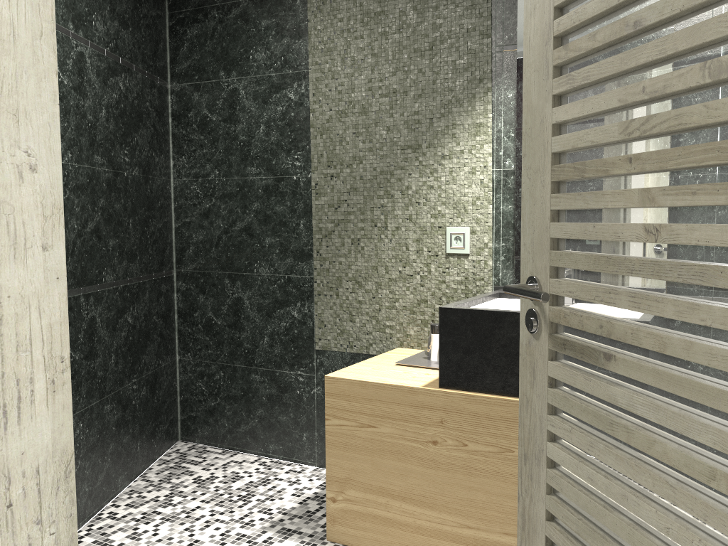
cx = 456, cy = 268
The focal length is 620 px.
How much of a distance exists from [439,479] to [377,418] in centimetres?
35

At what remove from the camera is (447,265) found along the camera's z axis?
3076 millimetres

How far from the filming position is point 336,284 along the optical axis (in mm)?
3350

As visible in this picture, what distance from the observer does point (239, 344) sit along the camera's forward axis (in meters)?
3.65

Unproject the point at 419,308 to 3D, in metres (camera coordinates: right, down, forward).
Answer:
(-0.19, 0.21, 3.16)

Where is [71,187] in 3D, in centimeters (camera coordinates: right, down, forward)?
(-168, -35, 271)

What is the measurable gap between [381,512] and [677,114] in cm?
209

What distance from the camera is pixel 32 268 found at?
0.72 metres

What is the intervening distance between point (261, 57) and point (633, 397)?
3.02m

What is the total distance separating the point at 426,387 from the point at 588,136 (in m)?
1.43

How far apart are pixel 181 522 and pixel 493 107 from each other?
94.6 inches

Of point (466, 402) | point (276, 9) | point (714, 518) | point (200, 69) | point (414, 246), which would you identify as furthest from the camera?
point (200, 69)

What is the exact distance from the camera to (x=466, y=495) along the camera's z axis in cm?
241

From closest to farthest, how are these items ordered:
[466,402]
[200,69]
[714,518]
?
[714,518] < [466,402] < [200,69]

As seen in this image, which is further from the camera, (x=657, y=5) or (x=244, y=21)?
(x=244, y=21)

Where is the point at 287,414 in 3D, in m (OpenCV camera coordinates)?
(-0.97, 0.84, 3.55)

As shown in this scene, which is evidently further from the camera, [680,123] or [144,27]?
[144,27]

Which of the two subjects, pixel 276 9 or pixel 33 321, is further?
pixel 276 9

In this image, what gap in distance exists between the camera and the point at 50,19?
77 cm

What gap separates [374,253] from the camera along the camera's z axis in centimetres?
324

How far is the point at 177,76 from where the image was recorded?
3.71m

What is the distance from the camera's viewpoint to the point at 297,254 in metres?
3.44

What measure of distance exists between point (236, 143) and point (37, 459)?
308cm
